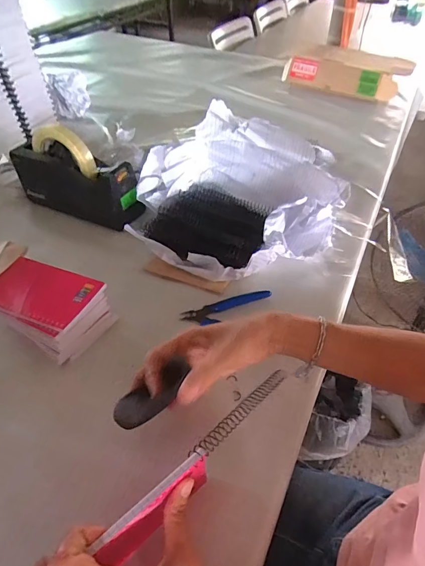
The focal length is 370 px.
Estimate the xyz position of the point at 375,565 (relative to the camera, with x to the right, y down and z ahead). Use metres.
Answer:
(0.141, 0.244, 0.291)

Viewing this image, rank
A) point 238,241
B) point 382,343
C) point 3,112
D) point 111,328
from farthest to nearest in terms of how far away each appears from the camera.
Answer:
point 3,112 > point 238,241 > point 111,328 > point 382,343

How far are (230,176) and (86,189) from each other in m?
0.231

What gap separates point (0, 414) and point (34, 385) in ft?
0.139

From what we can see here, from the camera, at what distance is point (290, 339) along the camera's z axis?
14.73 inches

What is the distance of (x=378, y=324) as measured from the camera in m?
1.413

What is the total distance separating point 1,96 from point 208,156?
0.401 metres

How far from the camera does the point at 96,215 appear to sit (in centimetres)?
63.0

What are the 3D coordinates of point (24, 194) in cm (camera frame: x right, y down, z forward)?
(-30.9, -14.5, 65.6)

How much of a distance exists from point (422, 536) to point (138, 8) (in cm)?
293.3

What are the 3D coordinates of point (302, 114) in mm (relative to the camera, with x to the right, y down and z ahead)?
(222, -409, 921)

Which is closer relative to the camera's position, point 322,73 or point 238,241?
point 238,241

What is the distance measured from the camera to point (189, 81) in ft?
3.430

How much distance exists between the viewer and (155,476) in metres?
0.343

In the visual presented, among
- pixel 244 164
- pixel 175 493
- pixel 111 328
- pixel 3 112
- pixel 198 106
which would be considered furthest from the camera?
pixel 198 106

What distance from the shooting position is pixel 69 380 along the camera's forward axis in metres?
0.431

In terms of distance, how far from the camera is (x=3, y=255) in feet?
1.875

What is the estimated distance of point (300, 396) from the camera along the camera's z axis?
40.3cm

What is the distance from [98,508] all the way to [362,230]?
1.722 ft

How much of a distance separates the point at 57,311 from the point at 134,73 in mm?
949

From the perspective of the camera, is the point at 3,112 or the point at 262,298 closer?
the point at 262,298

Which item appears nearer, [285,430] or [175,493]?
[175,493]

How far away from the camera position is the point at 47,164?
60.4 centimetres
